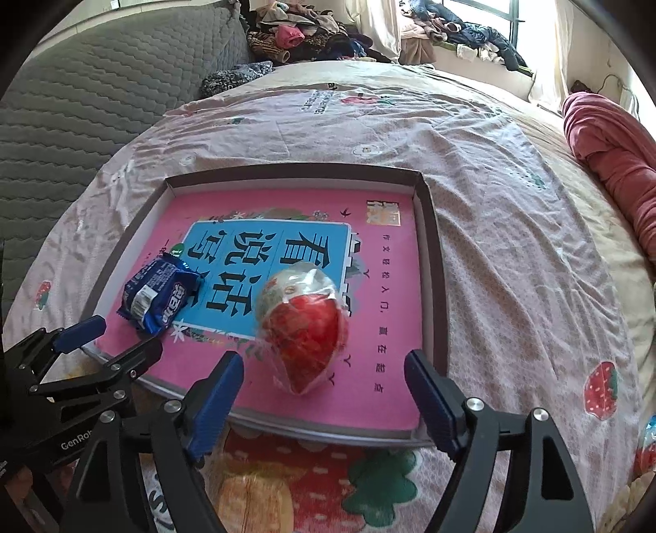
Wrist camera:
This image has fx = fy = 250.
Question: Let me check the distance from the spot at pixel (405,212) to the spot at pixel (365,134).
[1] 16 cm
[2] 26 cm
Answer: 1

Question: In this picture, how far from the camera is the spot at pixel (273,414)?
[1] 7 cm
[2] 14 cm
[3] 10 cm
[4] 5 cm
Answer: 2

Question: how far apart the spot at pixel (439,477) and the spot at pixel (220,338)
[1] 18 cm
[2] 114 cm
[3] 33 cm
[4] 61 cm
Answer: 1

Question: Which of the spot at pixel (365,134) and the spot at pixel (439,477) is at the front, depth-wise?
[1] the spot at pixel (365,134)
[2] the spot at pixel (439,477)
Answer: 2

